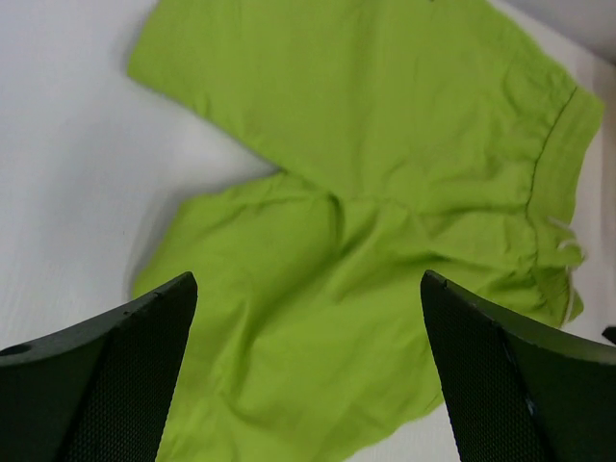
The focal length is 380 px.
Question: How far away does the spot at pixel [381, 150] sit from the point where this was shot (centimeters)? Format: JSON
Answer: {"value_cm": 39}

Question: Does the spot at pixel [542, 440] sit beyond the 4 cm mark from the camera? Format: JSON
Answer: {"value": true}

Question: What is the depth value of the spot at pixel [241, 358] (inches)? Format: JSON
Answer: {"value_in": 12}

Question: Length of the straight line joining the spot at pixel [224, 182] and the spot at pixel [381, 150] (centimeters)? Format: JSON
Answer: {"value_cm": 16}

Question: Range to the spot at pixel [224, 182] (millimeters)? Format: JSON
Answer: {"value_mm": 338}

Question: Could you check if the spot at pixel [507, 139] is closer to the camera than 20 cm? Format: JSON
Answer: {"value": false}

